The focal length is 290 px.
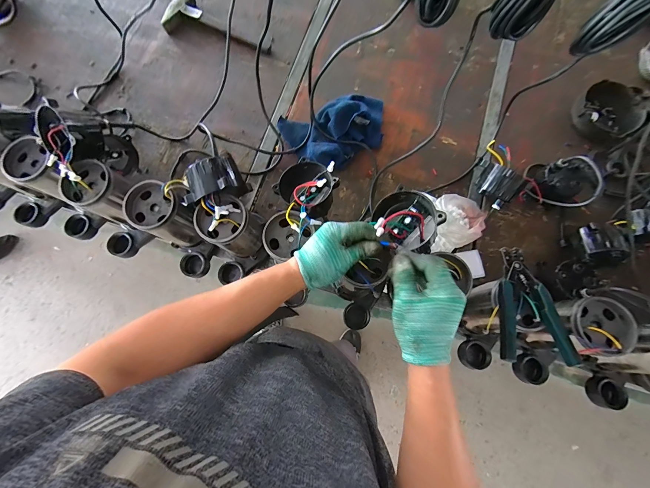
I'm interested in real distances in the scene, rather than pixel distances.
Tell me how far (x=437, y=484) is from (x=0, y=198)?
1045 millimetres

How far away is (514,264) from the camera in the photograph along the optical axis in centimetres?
46.7

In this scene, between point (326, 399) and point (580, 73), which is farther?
point (580, 73)

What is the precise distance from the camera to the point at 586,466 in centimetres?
119.9

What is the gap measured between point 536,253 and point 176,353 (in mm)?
730

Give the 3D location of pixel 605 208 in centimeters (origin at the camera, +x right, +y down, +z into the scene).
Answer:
(63.0, -8.0, 64.7)

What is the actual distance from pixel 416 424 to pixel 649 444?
160.2 centimetres

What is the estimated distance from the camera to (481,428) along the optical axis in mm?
1249

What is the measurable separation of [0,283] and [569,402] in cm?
264.9

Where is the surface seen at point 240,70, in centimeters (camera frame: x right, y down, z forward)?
(-22.4, -45.8, 76.1)

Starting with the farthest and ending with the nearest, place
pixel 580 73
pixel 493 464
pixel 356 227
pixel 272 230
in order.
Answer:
pixel 493 464
pixel 580 73
pixel 272 230
pixel 356 227

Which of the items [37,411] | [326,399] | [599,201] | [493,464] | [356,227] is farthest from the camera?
[493,464]

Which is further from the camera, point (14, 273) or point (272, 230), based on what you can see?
point (14, 273)

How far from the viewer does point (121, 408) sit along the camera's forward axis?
223mm

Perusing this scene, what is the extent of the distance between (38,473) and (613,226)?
34.75 inches

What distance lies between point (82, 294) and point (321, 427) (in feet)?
5.387

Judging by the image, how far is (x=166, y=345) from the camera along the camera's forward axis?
32.6 centimetres

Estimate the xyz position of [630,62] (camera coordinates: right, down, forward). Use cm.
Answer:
(78.2, -46.5, 73.7)

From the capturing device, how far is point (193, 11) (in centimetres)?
80.6

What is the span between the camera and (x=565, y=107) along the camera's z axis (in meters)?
0.727

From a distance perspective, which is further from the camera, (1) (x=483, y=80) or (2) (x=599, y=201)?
(1) (x=483, y=80)

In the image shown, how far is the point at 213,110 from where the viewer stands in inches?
28.95

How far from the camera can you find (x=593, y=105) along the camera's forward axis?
0.714 metres
